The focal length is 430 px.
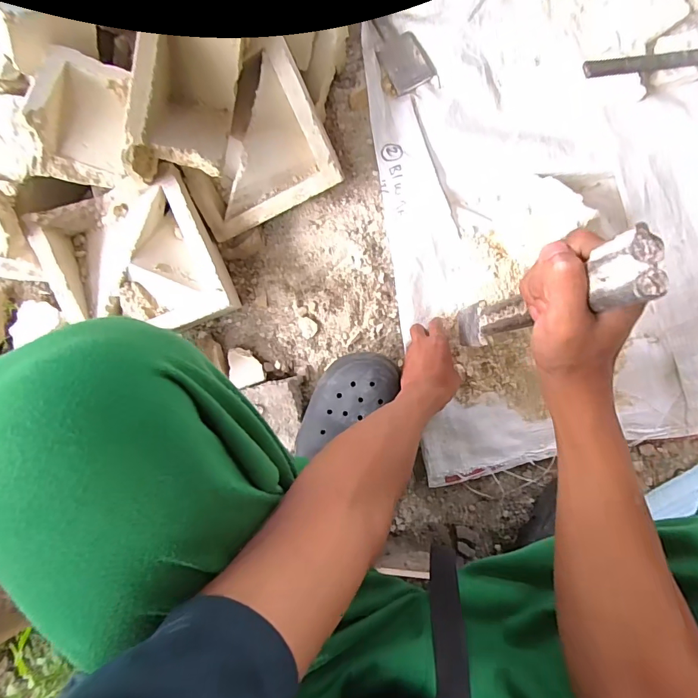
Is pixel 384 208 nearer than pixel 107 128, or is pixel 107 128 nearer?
pixel 107 128

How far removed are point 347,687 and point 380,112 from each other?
0.681 meters

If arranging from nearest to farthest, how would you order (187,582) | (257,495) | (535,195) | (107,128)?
(187,582) → (257,495) → (107,128) → (535,195)

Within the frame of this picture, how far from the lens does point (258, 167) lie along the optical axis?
1.927 ft

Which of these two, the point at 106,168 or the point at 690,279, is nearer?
the point at 106,168

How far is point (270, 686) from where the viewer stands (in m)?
0.184

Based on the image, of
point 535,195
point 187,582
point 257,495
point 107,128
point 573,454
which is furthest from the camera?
point 535,195

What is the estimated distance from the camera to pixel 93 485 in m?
0.166

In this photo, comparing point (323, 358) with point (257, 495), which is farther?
point (323, 358)

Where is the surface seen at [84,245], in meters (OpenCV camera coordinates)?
(-0.363, -0.142, 0.592)

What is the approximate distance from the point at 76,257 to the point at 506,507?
69.0cm

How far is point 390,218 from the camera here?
2.059ft

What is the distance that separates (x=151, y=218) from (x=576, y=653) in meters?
0.613

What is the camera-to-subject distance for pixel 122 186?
55.1 cm

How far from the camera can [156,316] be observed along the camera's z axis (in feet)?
1.891

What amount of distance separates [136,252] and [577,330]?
0.514 meters

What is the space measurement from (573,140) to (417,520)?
591mm

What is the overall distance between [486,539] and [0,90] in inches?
33.26

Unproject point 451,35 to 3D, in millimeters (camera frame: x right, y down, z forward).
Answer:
(149, -455, 625)

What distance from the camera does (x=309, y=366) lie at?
0.627m

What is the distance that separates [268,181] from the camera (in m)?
0.608

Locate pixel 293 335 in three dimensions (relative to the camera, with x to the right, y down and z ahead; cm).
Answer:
(-8.2, -2.1, 63.0)

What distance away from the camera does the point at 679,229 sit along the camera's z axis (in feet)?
1.955
